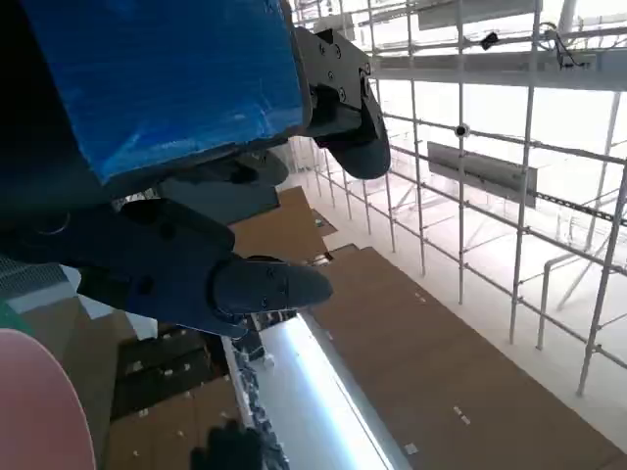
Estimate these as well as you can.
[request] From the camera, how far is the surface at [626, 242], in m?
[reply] 2.15 meters
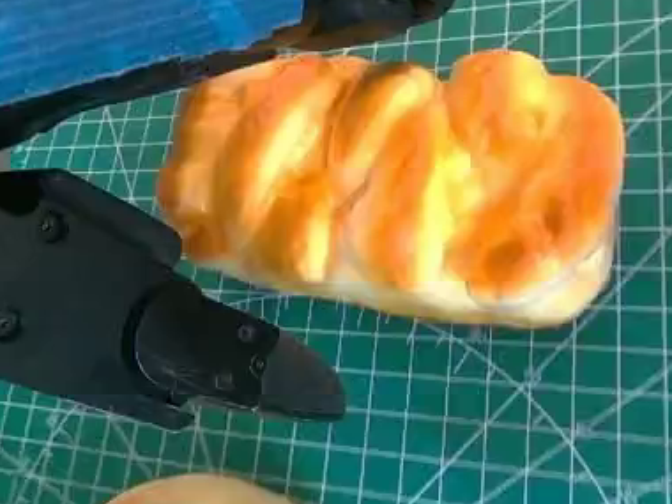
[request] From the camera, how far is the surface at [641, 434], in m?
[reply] 0.16 meters
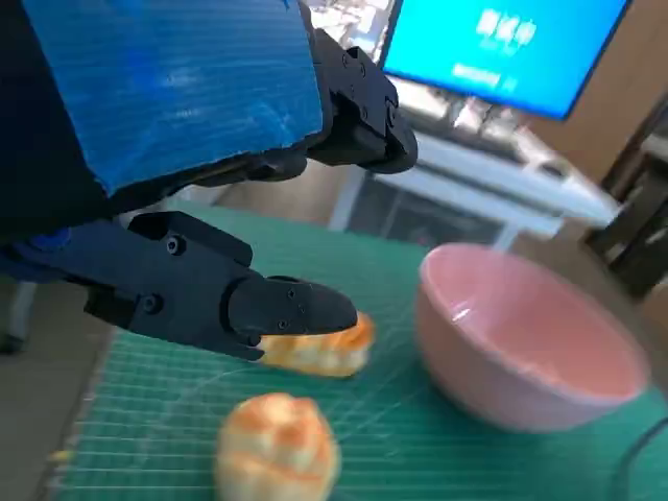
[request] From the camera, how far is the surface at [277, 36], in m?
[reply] 0.07 meters
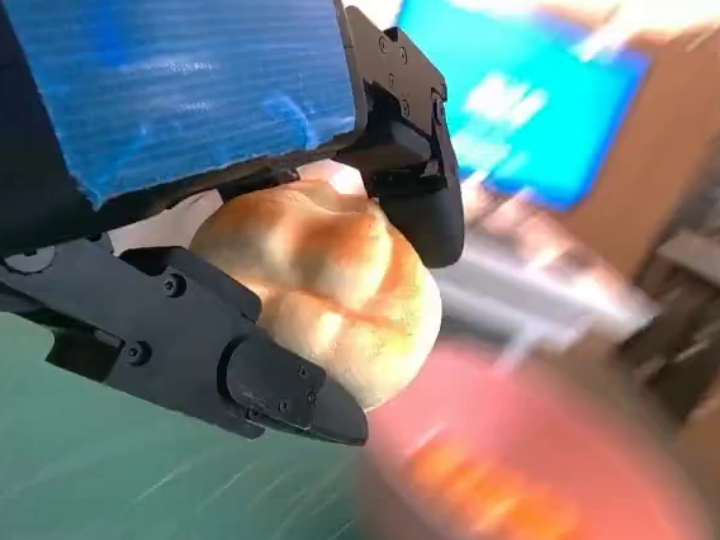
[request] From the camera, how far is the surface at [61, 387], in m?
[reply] 0.31 meters
